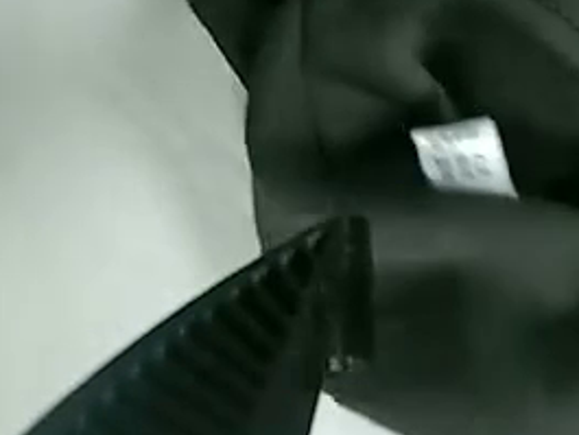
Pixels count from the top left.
1. What's the depth of point [261, 353] in this frame? Answer in a sentence.
Point [261, 353] sits about 4.3 inches away.
2. Can you see whether point [178, 197] or point [258, 289] is farther from the camera? Answer in a sentence.
Point [178, 197] lies farther out.
3. distance from camera to point [213, 171]? Answer in a sentence.
Point [213, 171] sits about 8.0 inches away.
